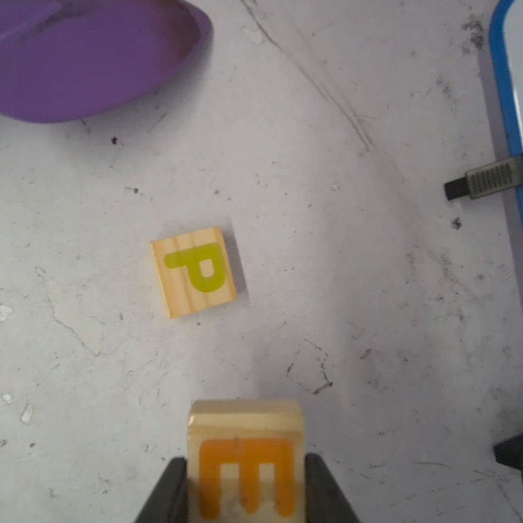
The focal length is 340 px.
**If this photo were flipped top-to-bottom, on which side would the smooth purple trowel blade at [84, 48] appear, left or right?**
left

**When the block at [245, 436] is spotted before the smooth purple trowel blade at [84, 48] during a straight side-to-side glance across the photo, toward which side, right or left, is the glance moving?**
left

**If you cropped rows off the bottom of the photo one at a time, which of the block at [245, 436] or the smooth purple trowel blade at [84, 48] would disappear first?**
the block

